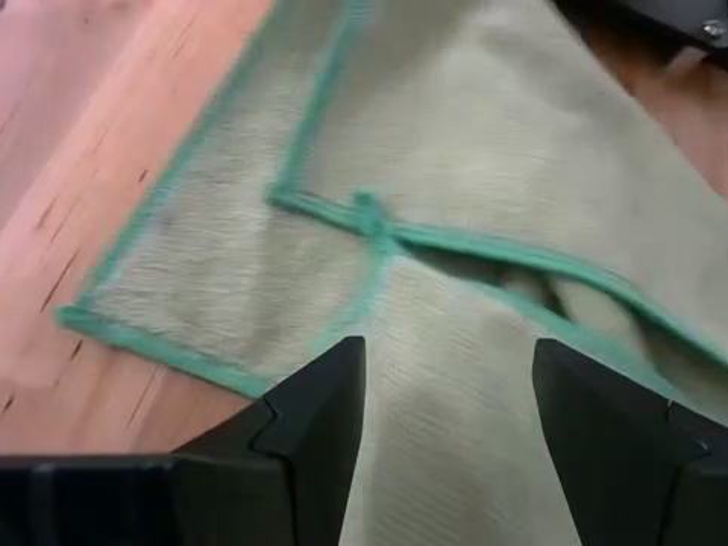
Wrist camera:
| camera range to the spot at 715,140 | 20.7 centimetres |
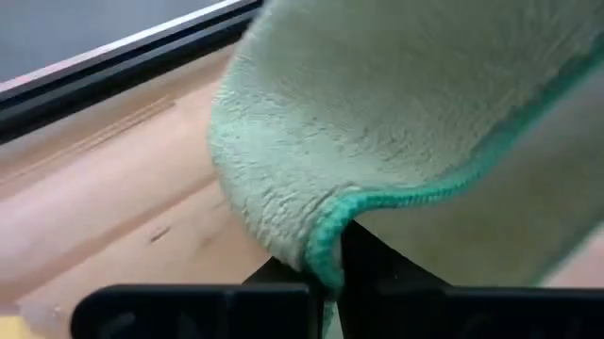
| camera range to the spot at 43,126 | 19.1 centimetres |
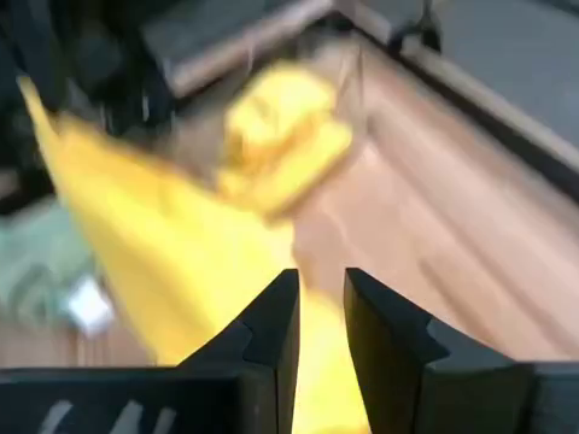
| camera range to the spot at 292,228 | 42.9 centimetres |
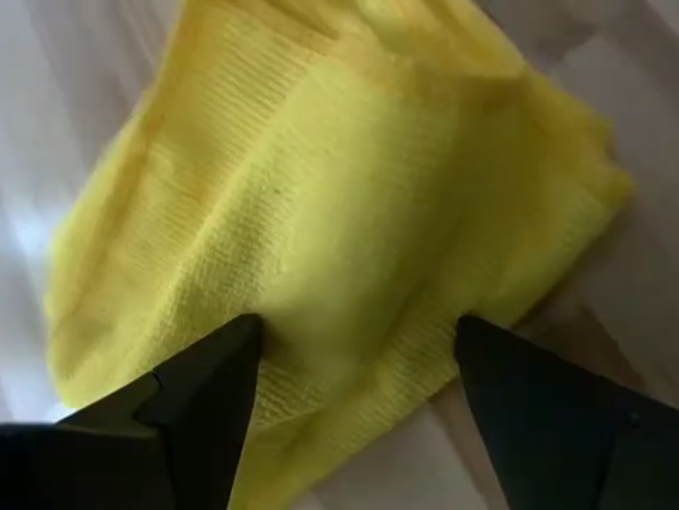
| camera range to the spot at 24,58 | 17.5 centimetres |
